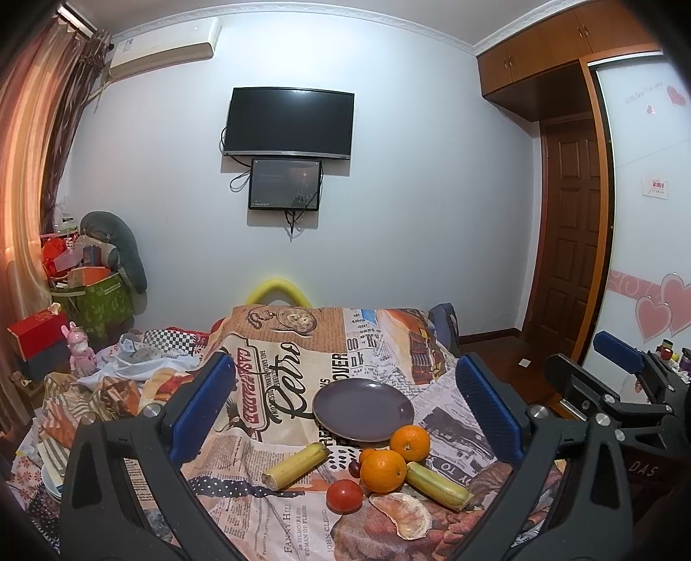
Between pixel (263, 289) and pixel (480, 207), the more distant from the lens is pixel (480, 207).
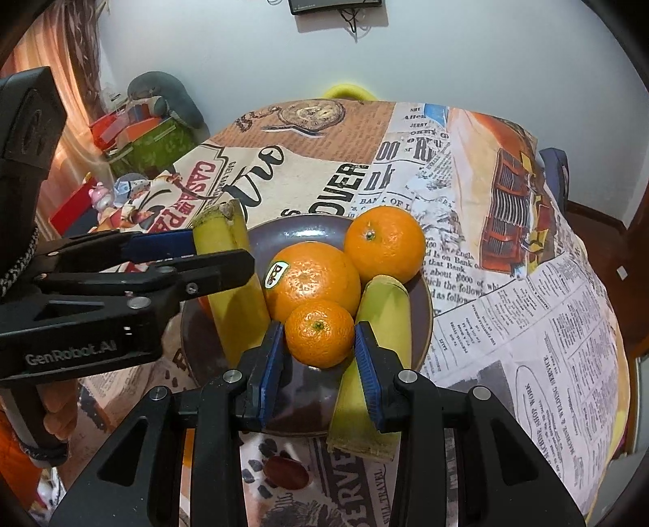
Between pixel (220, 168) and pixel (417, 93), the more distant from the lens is pixel (417, 93).
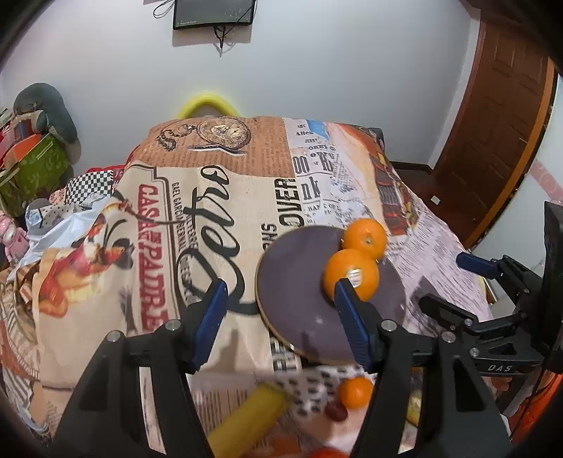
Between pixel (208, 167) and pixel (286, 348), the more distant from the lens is pixel (208, 167).
